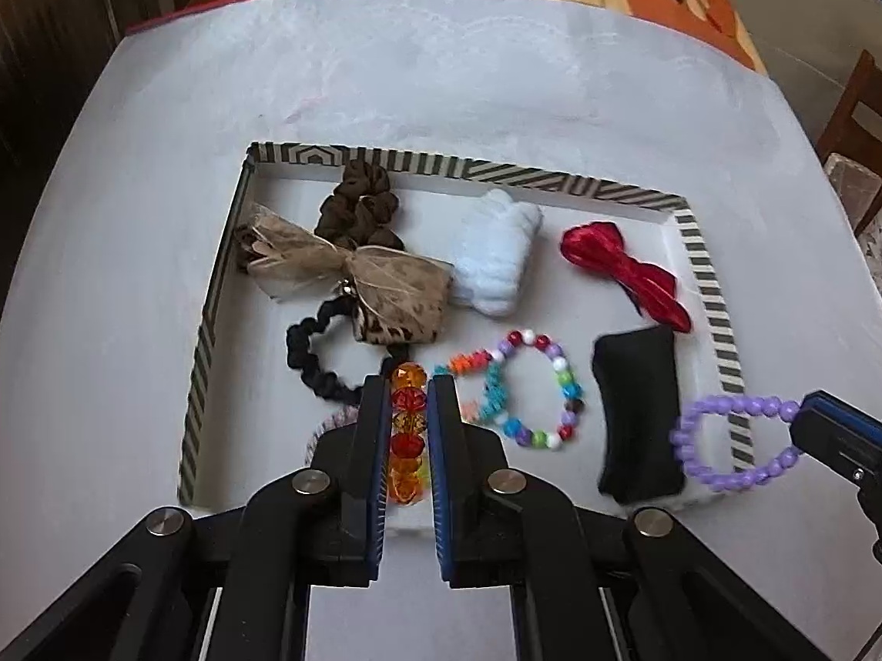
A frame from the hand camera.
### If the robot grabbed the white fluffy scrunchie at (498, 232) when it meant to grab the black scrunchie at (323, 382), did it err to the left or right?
right

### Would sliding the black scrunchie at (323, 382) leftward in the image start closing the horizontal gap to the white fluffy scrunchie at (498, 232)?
no

